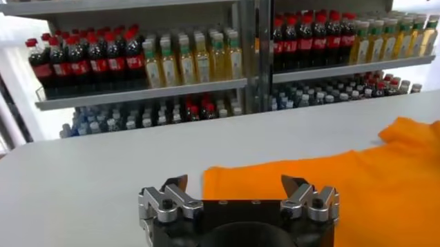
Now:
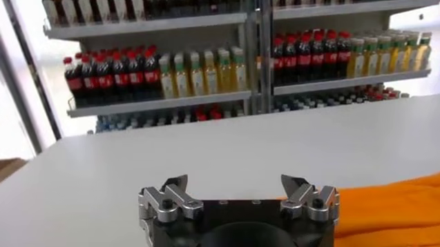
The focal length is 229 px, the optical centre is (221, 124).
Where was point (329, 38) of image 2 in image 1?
[332, 20]
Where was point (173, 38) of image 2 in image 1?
[158, 17]
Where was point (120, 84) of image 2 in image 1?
[97, 71]
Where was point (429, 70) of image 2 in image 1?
[433, 56]
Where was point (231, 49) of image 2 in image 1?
[225, 31]
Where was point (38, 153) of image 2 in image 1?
[11, 149]
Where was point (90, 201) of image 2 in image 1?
out of view
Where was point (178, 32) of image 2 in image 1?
[163, 11]
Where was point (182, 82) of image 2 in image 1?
[169, 69]
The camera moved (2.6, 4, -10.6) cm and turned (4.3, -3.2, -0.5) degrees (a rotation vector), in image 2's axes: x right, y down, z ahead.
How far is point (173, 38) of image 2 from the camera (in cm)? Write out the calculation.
Match in image 1: (158, 17)
Lens distortion: small
Without the rotation = (158, 17) rotated by (-4.3, 3.2, 0.5) degrees = (174, 38)
Shift in x = 174 - 173 = 1 px, too small to triangulate
Estimated depth ≈ 133.5 cm
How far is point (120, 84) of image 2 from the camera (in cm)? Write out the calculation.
Match in image 1: (97, 71)
Lens distortion: small
Without the rotation = (97, 71) rotated by (-4.3, 3.2, 0.5) degrees = (115, 89)
Shift in x = 115 - 120 = -5 px, too small to triangulate
Estimated depth ≈ 106.9 cm
